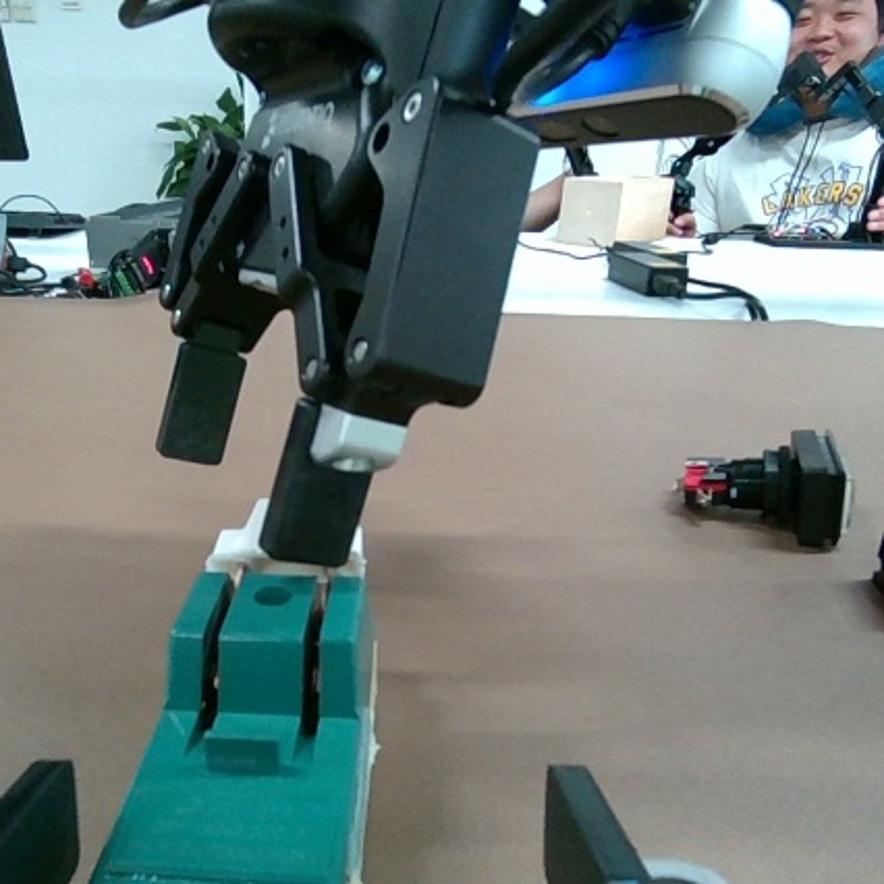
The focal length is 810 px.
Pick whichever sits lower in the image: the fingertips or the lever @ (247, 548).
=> the fingertips
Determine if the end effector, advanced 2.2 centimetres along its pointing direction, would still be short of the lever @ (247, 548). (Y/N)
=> Y
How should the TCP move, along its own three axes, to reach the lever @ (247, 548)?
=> 1.8 centimetres to the left, 4.9 centimetres up, 3.9 centimetres forward
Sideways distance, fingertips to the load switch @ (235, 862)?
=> 1.1 centimetres to the left
